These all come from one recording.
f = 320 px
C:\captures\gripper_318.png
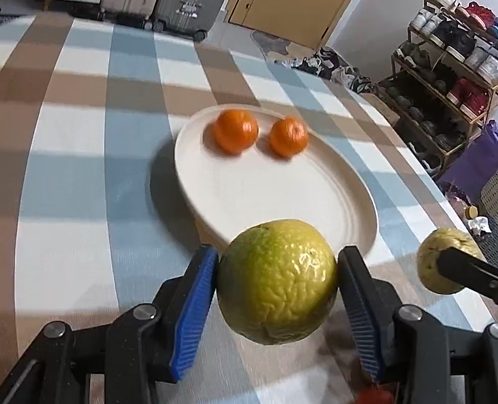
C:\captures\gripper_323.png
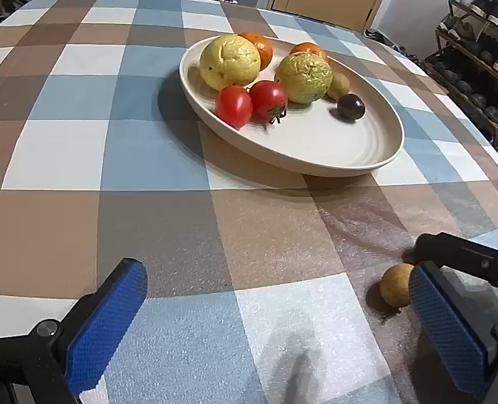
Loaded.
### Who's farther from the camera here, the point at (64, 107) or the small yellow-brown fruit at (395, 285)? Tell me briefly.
Looks like the point at (64, 107).

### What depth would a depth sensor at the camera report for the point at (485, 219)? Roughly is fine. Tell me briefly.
242 mm.

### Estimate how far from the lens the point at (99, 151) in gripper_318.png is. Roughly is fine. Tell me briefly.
Maybe 238 mm.

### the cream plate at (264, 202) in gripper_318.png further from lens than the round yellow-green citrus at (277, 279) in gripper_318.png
Yes

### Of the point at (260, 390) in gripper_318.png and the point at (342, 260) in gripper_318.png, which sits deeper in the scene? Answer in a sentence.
That's the point at (260, 390) in gripper_318.png.

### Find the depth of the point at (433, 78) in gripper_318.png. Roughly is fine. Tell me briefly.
1398 mm, roughly.

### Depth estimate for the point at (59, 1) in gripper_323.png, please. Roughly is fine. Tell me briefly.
Close to 331 mm.

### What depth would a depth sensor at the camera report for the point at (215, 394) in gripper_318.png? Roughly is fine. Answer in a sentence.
It's about 156 mm away.

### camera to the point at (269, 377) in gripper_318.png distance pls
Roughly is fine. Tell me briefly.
About 175 mm.

